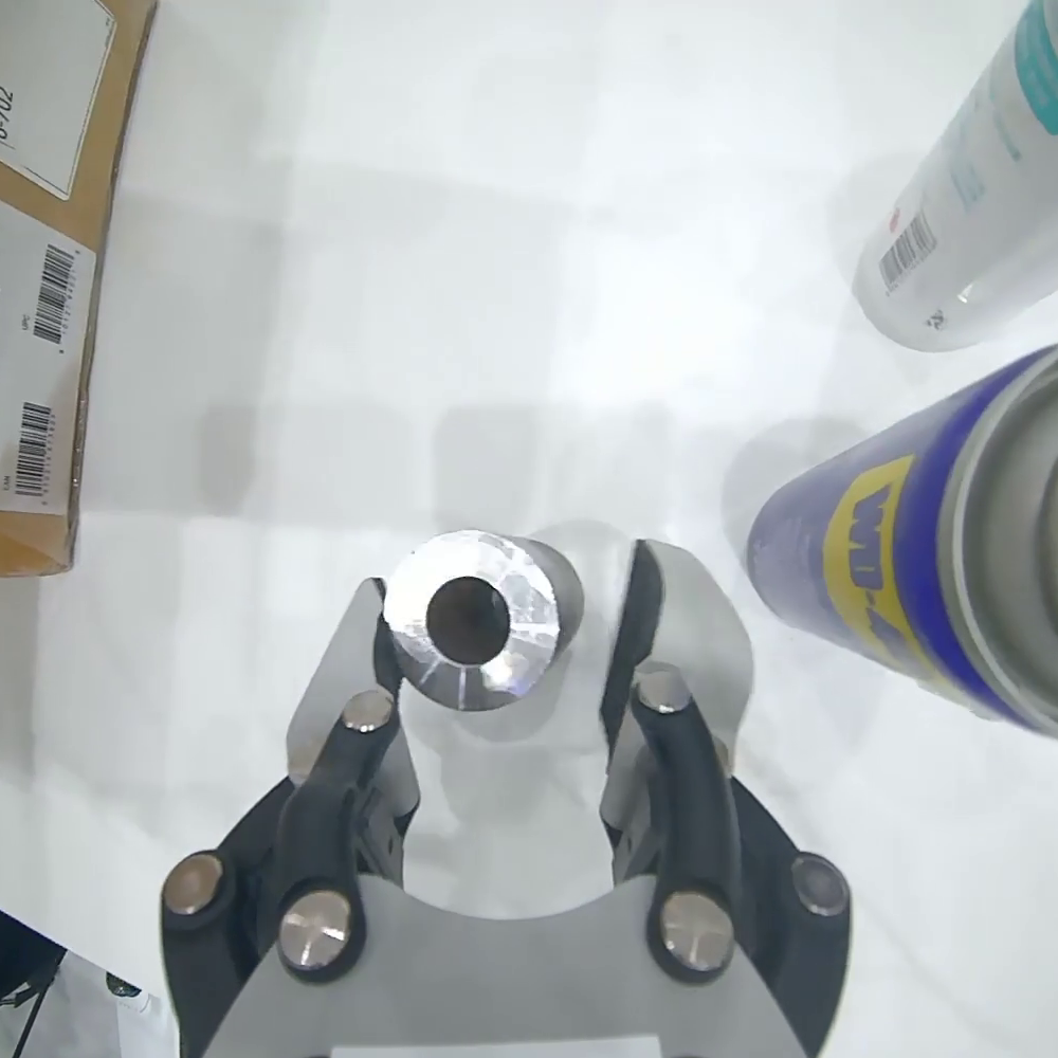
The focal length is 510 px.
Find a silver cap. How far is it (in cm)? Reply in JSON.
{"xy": [481, 635], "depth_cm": 9.7}
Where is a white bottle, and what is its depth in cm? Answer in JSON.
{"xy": [991, 201], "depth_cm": 8.2}
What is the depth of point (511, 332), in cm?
15.3
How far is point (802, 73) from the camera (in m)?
0.134
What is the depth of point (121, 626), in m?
0.183
